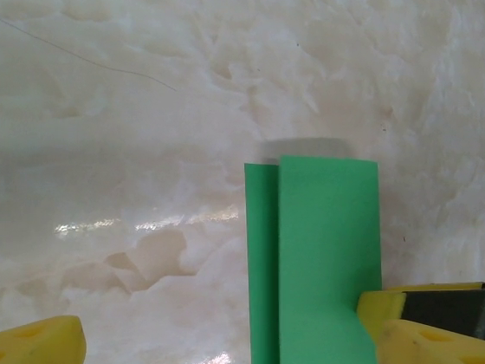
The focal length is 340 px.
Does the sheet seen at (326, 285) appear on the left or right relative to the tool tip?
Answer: right
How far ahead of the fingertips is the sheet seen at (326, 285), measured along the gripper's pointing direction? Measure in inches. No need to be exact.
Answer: 4
